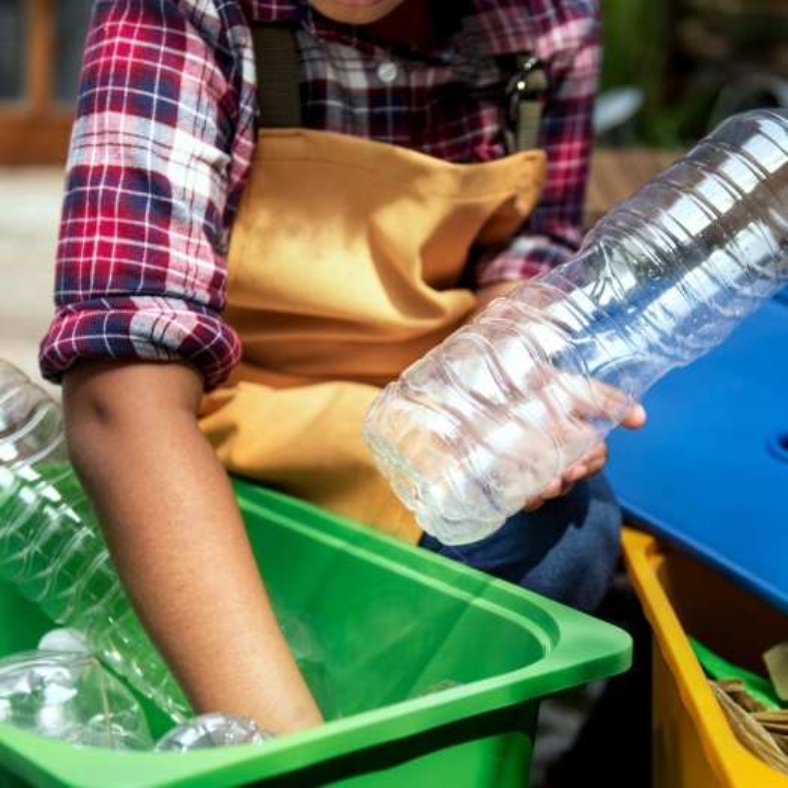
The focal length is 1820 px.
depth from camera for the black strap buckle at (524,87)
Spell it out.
One hundred twenty-five centimetres.
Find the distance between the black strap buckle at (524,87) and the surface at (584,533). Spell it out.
Thirty-one centimetres.
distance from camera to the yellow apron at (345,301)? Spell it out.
One hundred nineteen centimetres.
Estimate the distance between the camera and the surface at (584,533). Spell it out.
One hundred twenty centimetres.
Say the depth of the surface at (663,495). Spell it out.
One hundred twenty-three centimetres.
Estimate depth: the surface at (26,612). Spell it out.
One hundred twenty-one centimetres.
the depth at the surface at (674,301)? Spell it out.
One hundred seventeen centimetres.
